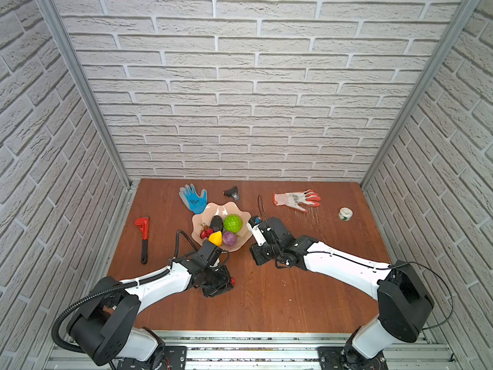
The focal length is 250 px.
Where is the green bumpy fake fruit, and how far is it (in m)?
(233, 223), 0.994 m
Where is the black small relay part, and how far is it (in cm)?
(233, 192), 118.7 cm
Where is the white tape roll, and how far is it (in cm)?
(345, 213), 110.5 cm
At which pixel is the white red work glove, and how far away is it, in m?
(297, 200), 1.177 m
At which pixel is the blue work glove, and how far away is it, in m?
(196, 204), 1.144 m
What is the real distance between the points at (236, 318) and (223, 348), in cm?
9.8
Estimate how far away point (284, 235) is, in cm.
68.0
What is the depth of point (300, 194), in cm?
119.6
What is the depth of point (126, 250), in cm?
99.7
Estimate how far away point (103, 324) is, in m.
0.445
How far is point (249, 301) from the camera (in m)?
0.874
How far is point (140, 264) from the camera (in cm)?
95.9
